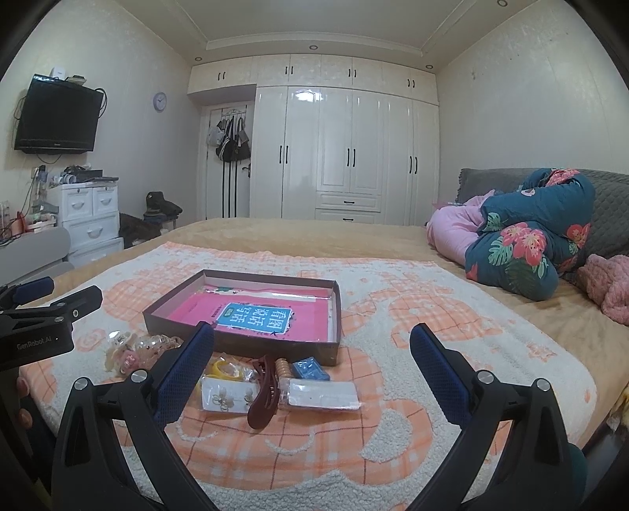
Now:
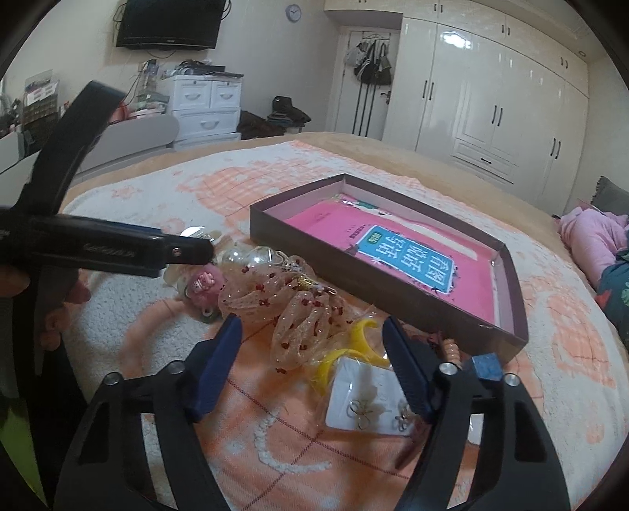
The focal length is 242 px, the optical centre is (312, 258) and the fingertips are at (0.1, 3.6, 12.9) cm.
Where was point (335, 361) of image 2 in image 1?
[201, 380]
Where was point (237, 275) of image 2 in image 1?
[144, 352]
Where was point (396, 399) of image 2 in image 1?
[241, 393]
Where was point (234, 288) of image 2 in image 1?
[144, 358]
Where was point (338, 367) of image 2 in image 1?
[202, 382]
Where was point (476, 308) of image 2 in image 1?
[309, 334]
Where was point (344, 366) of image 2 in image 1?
[205, 381]
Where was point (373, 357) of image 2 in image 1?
[224, 376]
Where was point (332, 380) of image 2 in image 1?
[201, 388]
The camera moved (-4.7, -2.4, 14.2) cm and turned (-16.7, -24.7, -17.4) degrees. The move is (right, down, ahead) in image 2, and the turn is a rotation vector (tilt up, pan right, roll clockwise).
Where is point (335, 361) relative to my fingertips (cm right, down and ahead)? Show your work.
Same point in image 1: (201, 380)
Lens distortion: too large to triangulate
Depth ≈ 12.3 cm
Right of the camera ≈ 1.2 cm
Down from the camera ≈ 5.6 cm
Offset = (right, down, depth) − fingertips = (1.2, 5.6, 12.3) − (0.1, 3.6, 12.9) = (1.1, 2.0, -0.6) cm
Would the fingertips close on that exact spot? maybe
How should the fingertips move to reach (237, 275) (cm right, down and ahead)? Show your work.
Same point in image 1: (144, 352)
Lens distortion: too large to triangulate
Depth ≈ 14.5 cm
Right of the camera = (x − centre x) × depth / focal length = (237 − 312) × 14.5 / 242 = -4.5 cm
Down from the camera = (y − centre y) × depth / focal length = (275 − 258) × 14.5 / 242 = 1.0 cm
Offset = (right, down, depth) − fingertips = (-4.5, 1.0, 14.5) − (0.1, 3.6, 12.9) = (-4.6, -2.6, 1.6) cm
Would the fingertips close on that exact spot? no
